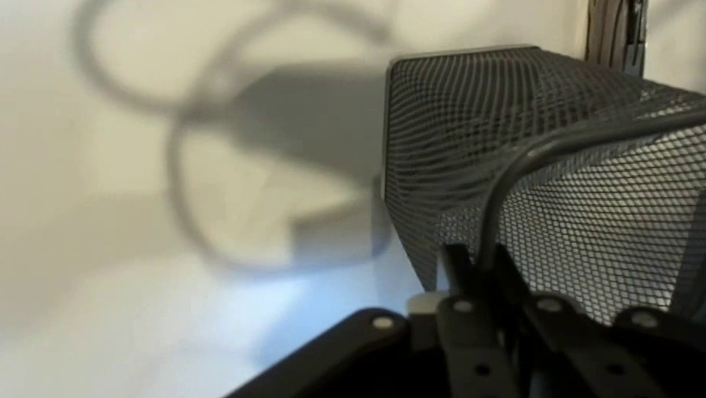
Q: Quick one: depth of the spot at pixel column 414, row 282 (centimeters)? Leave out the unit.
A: 35.6
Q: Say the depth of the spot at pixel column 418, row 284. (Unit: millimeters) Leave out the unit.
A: 357
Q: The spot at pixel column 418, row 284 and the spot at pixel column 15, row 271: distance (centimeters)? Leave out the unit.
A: 22.4
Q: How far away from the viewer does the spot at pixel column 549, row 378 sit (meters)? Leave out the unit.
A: 0.110
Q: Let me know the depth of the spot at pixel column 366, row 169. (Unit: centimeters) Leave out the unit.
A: 32.5
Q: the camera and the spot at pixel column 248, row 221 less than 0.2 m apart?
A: nope
